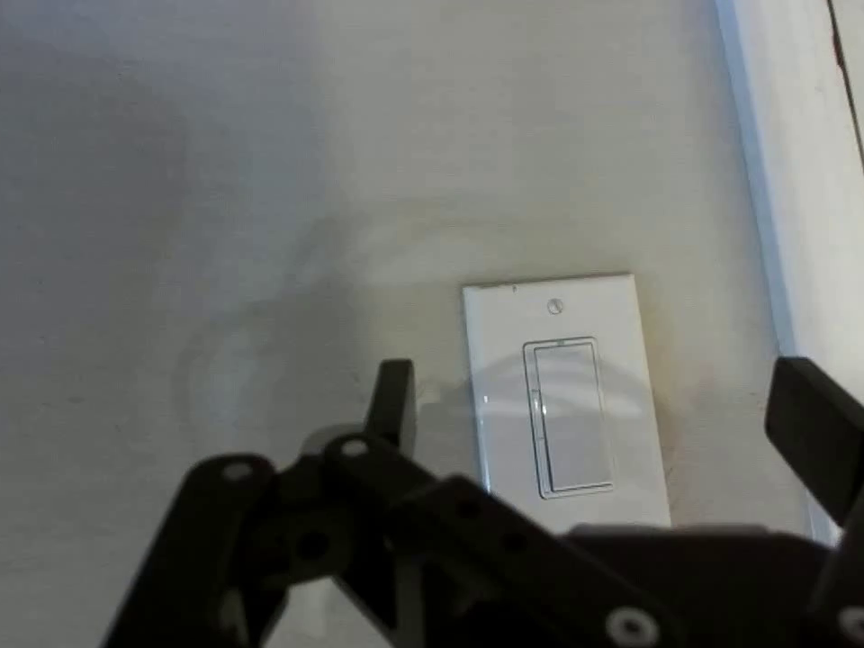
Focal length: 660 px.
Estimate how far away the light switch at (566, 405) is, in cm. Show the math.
Actual size ≈ 6.5 cm
Endpoints: (558, 340), (577, 493)
Size in the image = √((577 - 558)² + (493 - 340)²) = 154 px
Depth = focal length · actual size / size in the image = 660 · 6.5 / 154 = 27.9 cm
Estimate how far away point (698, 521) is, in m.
0.289
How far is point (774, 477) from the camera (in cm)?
30.0
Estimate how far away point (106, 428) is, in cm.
26.6
